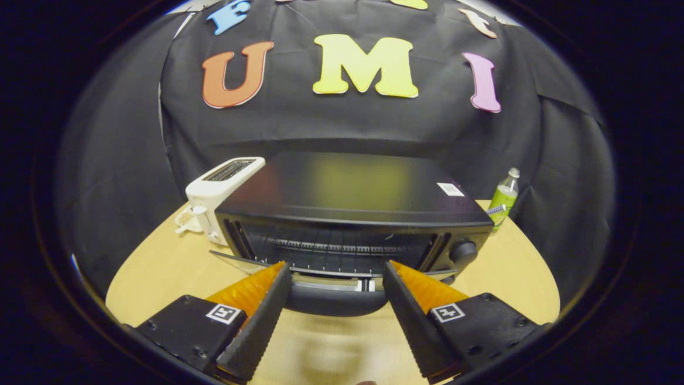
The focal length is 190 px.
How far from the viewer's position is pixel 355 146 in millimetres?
583

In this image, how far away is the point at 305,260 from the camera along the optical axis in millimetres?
313

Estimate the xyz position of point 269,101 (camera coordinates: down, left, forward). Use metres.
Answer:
(-0.342, 0.235, 0.515)

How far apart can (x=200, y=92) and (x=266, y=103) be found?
1.073 ft

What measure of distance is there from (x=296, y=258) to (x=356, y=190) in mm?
195

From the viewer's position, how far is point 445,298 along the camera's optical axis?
7.9 cm

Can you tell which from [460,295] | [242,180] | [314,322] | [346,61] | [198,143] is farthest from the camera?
[198,143]

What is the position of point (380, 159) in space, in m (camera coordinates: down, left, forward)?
(-0.068, -0.070, 0.330)

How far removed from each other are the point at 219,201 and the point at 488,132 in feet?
2.917

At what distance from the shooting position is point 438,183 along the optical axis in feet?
0.804

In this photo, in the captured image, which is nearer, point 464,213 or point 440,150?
point 464,213

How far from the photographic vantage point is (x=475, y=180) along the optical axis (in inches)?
24.99

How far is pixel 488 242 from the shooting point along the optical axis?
35.3 centimetres

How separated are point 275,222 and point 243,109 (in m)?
0.565

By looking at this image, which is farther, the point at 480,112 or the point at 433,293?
the point at 480,112

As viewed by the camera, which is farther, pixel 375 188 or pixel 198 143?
pixel 198 143

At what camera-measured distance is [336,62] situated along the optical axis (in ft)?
1.541

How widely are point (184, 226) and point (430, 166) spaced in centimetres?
60.1

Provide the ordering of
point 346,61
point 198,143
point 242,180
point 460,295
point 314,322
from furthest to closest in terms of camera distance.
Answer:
point 198,143 > point 346,61 > point 242,180 > point 314,322 > point 460,295

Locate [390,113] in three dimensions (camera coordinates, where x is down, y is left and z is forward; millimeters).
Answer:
(-291, -156, 541)

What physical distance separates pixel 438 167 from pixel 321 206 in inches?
9.31

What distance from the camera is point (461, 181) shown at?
25.16 inches

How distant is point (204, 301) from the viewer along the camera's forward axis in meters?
0.060
